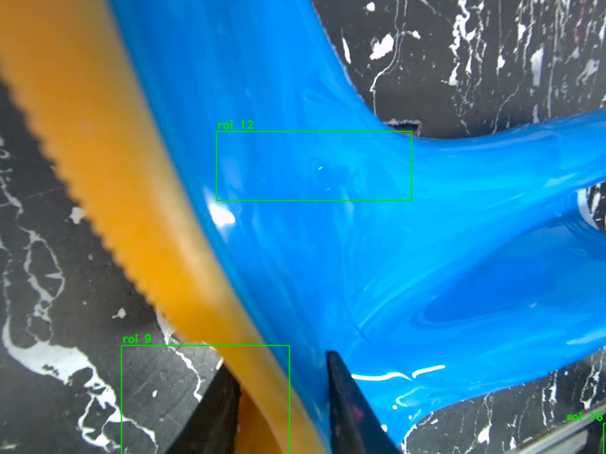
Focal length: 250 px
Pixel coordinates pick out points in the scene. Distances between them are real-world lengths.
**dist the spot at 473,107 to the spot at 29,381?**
About 24.9 cm apart.

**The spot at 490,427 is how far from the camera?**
The camera is 22.1 cm from the spot at 490,427.

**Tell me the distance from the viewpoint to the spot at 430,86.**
Roughly 13.9 cm.

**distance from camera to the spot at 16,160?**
The spot at 16,160 sits about 8.2 cm away.

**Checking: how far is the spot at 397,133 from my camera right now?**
The camera is 13.7 cm from the spot at 397,133.

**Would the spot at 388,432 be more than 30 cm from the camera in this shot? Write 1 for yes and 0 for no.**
0

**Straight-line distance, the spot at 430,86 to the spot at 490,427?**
About 25.2 cm, straight-line.

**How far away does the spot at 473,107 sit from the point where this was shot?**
15.3 cm or so.

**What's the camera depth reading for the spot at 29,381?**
Close to 9.6 cm.

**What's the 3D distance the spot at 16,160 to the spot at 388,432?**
Around 23.0 cm, point to point.

